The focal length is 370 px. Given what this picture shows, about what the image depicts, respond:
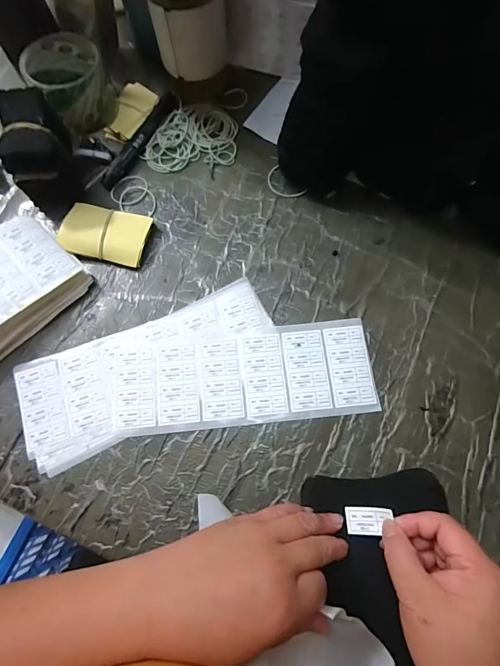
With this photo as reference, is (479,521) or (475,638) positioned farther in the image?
(479,521)

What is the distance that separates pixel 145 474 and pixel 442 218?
0.410 m

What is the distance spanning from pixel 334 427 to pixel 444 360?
0.431ft

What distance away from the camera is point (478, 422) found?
13.92 inches

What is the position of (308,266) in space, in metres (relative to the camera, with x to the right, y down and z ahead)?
(0.064, -0.073, 0.408)

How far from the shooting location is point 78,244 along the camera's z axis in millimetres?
407

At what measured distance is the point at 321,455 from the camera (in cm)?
34.8

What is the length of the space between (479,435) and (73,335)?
16.24 inches

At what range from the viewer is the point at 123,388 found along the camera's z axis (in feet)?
1.213

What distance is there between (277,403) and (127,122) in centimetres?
38.1

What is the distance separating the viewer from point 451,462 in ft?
1.126

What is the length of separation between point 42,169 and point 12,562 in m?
0.490

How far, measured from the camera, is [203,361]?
37.6cm

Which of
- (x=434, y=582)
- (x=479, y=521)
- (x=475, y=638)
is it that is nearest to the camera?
(x=475, y=638)

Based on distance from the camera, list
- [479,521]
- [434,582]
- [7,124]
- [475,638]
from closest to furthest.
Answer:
[475,638] < [434,582] < [479,521] < [7,124]

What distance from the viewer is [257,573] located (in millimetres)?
237

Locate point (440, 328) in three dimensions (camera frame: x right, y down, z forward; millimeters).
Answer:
(196, -5, 383)

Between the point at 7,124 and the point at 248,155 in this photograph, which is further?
the point at 248,155

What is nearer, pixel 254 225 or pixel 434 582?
pixel 434 582

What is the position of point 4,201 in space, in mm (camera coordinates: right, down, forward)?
(-285, -153, 433)

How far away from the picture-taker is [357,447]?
35.1 cm

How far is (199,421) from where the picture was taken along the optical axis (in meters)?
0.361

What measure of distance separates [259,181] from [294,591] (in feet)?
1.314
